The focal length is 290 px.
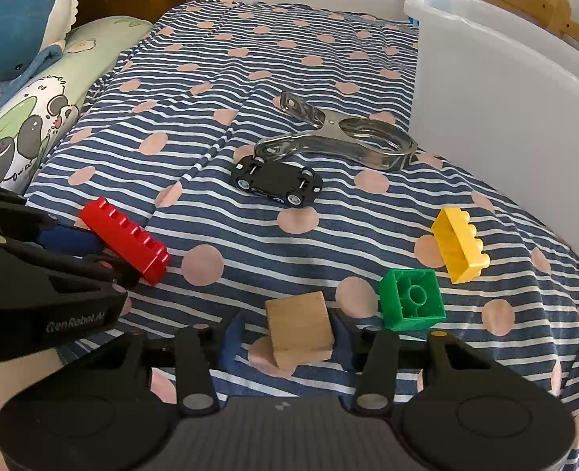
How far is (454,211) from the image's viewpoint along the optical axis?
6.94 inches

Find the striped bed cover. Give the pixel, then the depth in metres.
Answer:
(251, 80), 0.294 metres

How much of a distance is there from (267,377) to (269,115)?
215mm

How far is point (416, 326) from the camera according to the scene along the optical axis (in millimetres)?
142

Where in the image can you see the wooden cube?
(299,328)

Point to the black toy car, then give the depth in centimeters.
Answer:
(277,180), 20.0 centimeters

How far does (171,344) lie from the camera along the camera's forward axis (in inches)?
3.19

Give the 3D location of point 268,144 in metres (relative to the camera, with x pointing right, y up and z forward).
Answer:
(-0.016, 0.068, 0.214)

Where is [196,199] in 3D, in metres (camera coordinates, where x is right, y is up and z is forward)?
(-0.064, 0.025, 0.196)

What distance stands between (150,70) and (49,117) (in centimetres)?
13.7

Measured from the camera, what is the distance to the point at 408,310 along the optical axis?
5.65 inches

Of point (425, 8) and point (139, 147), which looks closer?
point (425, 8)

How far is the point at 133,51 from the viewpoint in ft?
1.07

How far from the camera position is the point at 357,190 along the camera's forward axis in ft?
0.69

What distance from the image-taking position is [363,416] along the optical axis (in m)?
0.05

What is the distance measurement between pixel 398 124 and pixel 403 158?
6.1 centimetres

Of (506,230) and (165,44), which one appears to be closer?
(506,230)

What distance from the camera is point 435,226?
191 mm

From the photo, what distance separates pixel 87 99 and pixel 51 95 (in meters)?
0.06

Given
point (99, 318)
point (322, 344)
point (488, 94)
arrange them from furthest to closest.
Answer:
point (488, 94) → point (322, 344) → point (99, 318)
